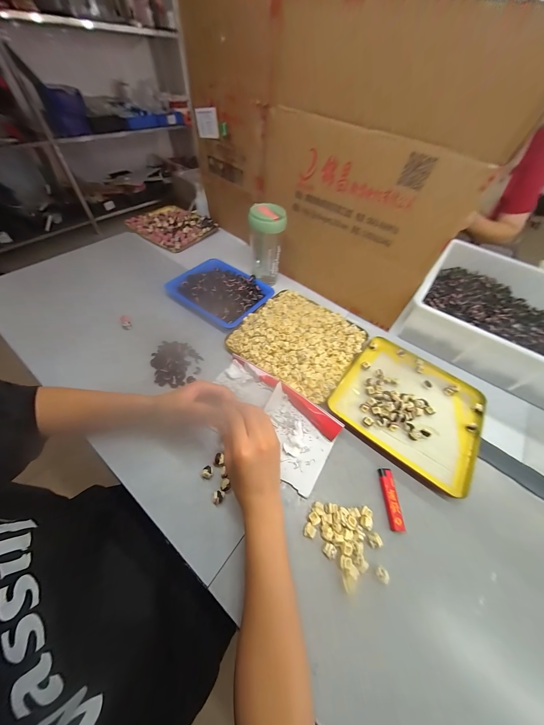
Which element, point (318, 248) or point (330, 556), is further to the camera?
point (318, 248)

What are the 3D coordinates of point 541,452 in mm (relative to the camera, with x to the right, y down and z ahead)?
(465, 155, 394)

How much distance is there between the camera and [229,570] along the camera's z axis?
0.28 m

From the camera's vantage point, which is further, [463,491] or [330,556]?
[463,491]

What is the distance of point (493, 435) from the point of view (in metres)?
0.41

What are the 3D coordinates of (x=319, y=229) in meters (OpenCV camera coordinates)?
(0.109, -0.306, 0.527)

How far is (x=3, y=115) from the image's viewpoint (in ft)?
4.39

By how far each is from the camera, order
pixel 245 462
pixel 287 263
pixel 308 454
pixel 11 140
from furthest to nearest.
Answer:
pixel 11 140
pixel 287 263
pixel 308 454
pixel 245 462

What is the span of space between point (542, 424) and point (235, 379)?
571 mm

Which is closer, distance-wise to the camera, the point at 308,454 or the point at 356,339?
the point at 308,454

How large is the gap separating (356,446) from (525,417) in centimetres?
34.0

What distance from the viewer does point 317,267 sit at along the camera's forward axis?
58.5 cm

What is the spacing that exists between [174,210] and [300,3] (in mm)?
574

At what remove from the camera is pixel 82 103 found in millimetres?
1402

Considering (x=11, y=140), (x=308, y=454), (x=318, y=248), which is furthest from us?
(x=11, y=140)

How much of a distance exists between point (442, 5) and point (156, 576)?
31.44 inches

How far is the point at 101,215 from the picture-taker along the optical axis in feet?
6.02

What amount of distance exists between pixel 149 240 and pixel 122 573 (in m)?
0.77

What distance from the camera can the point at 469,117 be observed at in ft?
1.17

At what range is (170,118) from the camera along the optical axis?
185.5 centimetres

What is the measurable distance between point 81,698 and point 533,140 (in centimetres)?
133.6

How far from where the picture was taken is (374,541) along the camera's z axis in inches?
11.83

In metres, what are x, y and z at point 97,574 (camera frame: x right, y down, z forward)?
(-0.209, 0.255, 0.275)
